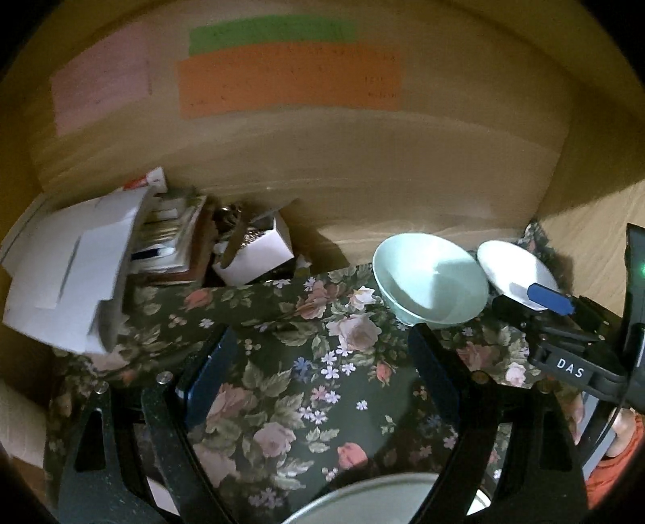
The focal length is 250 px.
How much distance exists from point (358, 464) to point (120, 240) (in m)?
0.251

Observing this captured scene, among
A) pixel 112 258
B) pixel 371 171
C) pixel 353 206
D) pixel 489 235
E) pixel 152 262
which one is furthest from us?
pixel 489 235

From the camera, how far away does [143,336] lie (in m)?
0.155

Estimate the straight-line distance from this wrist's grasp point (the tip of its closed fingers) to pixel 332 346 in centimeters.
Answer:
11.2

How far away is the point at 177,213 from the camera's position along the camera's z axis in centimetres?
18.8

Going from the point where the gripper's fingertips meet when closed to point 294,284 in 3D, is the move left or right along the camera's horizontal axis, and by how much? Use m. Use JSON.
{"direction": "left", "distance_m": 0.025}

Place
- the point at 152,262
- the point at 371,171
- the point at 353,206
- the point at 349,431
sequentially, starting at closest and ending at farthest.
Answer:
1. the point at 152,262
2. the point at 349,431
3. the point at 371,171
4. the point at 353,206

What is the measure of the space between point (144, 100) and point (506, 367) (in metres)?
0.462

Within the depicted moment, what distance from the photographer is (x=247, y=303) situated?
7.55 inches

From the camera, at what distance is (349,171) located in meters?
0.240

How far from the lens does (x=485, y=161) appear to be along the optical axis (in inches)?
9.42

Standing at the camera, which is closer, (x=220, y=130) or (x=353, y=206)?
(x=220, y=130)

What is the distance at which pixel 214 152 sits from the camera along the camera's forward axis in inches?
8.01

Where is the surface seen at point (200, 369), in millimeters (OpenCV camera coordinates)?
(-43, 38, 73)

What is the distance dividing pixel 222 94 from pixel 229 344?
0.646 ft

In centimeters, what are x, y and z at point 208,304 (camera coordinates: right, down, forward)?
(-8.7, 3.4, 17.2)

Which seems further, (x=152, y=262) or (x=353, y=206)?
(x=353, y=206)

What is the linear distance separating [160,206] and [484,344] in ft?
1.210

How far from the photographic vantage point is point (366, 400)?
19.3 cm

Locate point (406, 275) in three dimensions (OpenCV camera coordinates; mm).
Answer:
(107, 20, 304)

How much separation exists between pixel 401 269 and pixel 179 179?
279mm

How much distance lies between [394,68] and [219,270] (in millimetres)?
240

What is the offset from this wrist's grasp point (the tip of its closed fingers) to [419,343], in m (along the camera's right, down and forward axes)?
(0.041, 0.001, -0.034)

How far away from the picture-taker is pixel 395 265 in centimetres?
30.0

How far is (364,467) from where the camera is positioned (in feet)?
0.486

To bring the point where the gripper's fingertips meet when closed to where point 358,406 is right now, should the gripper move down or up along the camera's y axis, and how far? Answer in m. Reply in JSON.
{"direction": "down", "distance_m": 0.094}
